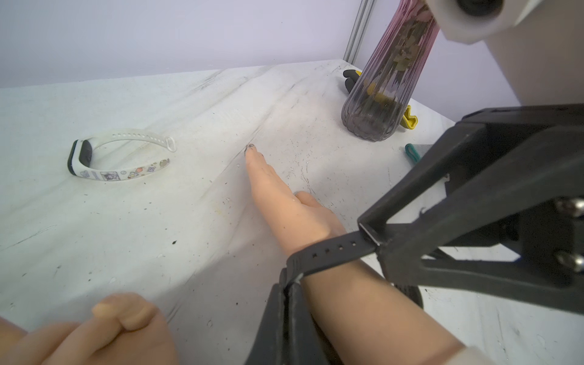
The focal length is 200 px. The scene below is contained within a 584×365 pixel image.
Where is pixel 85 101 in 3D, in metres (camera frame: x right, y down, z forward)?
(-0.295, -0.108, 0.298)

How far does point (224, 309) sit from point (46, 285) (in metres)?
0.131

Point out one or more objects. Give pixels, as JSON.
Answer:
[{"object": "strap", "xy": [328, 253]}]

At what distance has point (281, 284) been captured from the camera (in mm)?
93

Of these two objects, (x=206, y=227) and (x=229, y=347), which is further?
(x=206, y=227)

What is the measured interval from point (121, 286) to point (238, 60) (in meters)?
0.477

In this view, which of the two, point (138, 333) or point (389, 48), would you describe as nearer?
point (138, 333)

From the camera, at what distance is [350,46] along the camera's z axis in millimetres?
683

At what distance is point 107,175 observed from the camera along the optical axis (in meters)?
0.214

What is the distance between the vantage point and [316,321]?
10.4 centimetres

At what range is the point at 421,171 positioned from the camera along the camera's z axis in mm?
107

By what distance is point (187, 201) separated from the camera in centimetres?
21.9

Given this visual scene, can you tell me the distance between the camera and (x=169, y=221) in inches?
7.89

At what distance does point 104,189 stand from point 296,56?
0.548 metres

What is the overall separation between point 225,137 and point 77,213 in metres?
0.175

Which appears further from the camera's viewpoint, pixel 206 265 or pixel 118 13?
pixel 118 13

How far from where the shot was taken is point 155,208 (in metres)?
0.207

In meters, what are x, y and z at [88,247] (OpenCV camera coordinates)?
(-0.168, 0.054, 0.173)
